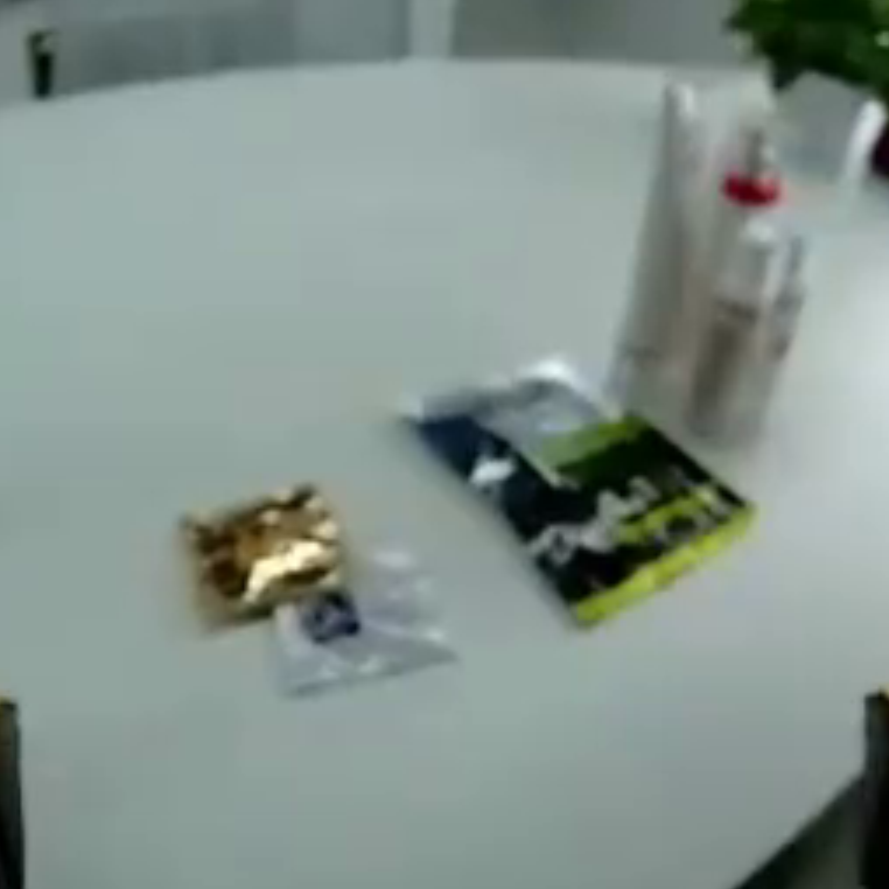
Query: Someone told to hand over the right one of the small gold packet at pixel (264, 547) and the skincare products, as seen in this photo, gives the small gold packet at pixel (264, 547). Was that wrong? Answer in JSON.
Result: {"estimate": "yes"}
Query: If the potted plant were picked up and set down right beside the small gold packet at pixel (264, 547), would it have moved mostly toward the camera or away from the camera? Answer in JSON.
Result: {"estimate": "toward the camera"}
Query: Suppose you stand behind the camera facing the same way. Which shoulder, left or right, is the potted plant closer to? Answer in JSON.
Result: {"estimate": "right"}
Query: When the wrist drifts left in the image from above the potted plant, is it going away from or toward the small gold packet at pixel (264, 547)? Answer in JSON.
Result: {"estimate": "toward"}
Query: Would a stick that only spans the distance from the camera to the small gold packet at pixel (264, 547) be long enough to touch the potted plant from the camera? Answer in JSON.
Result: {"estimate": "no"}
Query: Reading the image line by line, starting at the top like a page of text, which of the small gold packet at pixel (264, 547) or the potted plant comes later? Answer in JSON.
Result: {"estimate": "the small gold packet"}
